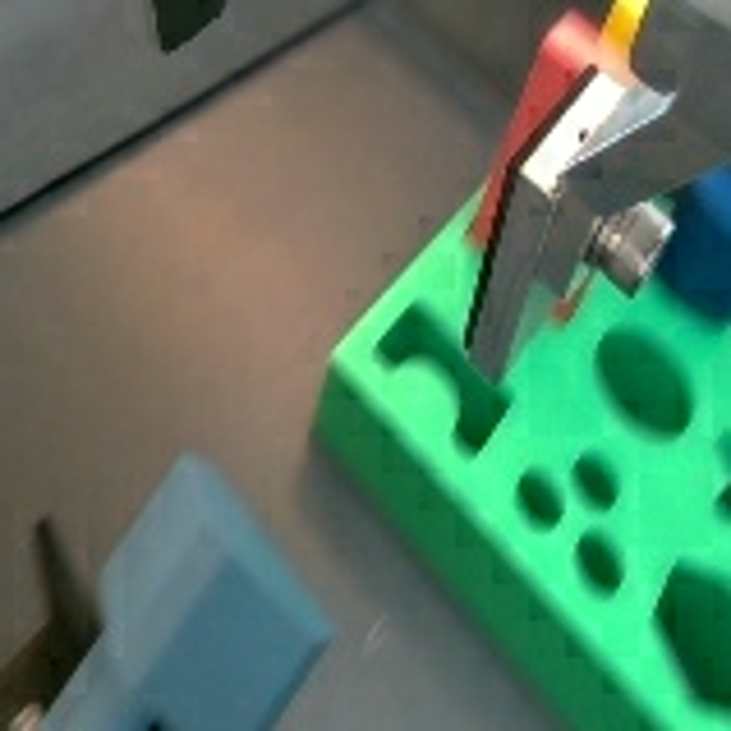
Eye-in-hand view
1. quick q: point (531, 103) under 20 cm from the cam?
no
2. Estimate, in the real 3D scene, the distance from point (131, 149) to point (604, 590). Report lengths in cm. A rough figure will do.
About 33 cm, straight-line.
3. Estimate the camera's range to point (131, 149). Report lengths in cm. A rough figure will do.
Around 44 cm.
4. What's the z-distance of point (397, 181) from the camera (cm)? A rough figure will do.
49 cm, roughly.
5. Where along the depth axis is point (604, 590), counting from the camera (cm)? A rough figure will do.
Somewhere near 34 cm.
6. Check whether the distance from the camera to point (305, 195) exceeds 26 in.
no
